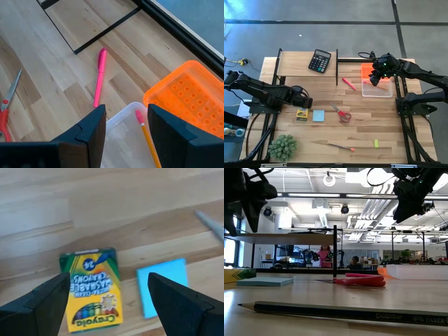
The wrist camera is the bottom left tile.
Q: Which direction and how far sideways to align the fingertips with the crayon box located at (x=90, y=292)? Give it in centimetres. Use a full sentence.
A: The side-to-side move that centers the gripper on the crayon box located at (x=90, y=292) is 2.1 centimetres left.
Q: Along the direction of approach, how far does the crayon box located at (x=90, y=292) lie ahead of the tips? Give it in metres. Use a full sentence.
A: Moving straight along its axis, the tool tip reaches the level of the crayon box located at (x=90, y=292) after 0.069 metres.
